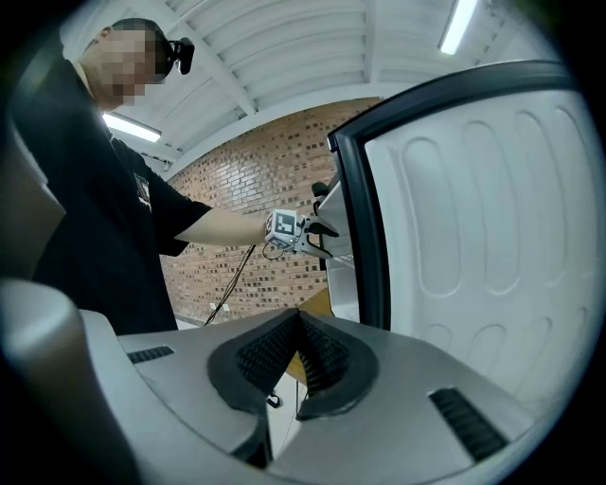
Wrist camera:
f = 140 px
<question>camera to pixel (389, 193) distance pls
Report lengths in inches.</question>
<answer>4.4</answer>
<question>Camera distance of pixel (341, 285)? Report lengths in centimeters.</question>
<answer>56.3</answer>
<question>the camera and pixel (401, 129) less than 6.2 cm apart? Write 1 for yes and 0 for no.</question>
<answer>0</answer>
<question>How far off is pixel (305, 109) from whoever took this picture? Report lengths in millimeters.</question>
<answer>1208</answer>
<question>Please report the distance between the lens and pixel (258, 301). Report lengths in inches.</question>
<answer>59.3</answer>
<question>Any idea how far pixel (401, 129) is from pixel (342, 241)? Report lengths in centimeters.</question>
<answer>48.4</answer>
